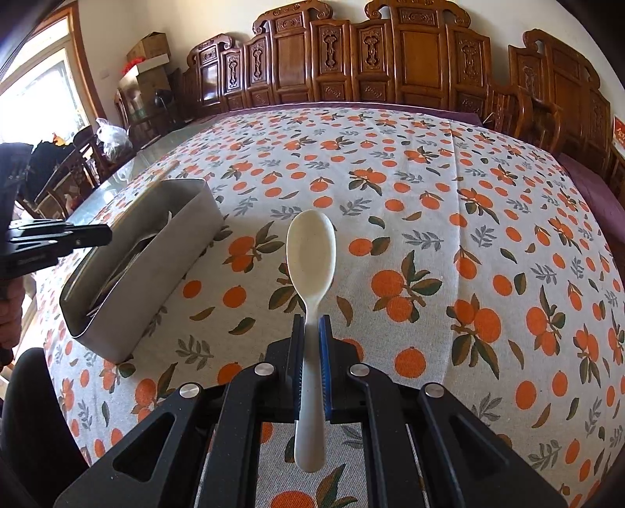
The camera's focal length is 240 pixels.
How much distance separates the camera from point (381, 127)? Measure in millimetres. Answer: 398 millimetres
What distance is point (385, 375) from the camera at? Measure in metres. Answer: 0.075 metres
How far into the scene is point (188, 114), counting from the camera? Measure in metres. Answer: 1.552 metres
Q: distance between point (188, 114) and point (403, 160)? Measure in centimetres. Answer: 204.1 centimetres
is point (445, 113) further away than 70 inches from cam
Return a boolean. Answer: false
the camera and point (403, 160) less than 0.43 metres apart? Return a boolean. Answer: true
